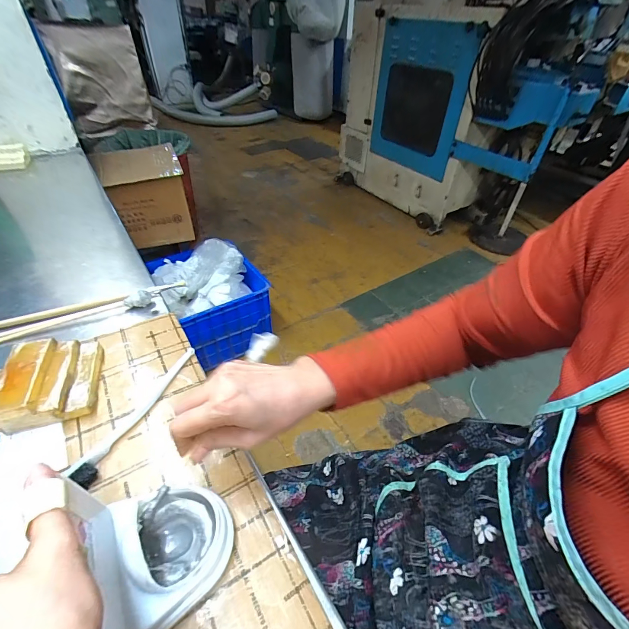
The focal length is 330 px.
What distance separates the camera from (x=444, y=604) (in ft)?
0.867

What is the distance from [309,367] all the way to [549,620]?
23.9 cm

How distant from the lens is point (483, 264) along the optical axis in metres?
2.142

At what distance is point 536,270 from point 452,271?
1.953 meters

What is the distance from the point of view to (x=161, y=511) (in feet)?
0.878

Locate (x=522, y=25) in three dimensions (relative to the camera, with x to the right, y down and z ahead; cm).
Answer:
(87.9, -122.0, 141.2)

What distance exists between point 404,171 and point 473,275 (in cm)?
96.1

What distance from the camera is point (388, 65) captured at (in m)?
2.117

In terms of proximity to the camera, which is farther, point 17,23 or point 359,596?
point 17,23

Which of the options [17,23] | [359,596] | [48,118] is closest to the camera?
[359,596]

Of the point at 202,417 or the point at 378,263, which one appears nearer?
the point at 202,417

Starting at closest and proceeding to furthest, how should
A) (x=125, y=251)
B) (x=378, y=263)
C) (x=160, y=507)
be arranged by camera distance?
1. (x=160, y=507)
2. (x=125, y=251)
3. (x=378, y=263)

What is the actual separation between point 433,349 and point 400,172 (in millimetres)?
2452

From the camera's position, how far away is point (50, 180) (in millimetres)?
918

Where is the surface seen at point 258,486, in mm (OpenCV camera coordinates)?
(-52, 159, 309)

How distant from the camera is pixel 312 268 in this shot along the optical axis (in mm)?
2034

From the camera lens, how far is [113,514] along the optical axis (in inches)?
10.35

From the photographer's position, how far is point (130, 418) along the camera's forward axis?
350mm

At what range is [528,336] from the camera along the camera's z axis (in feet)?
0.986

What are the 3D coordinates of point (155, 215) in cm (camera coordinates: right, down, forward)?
(-59.8, -37.3, 125.7)

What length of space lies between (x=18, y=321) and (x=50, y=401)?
19.1cm

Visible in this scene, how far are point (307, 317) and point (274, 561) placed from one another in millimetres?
1407

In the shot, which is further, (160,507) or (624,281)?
(160,507)
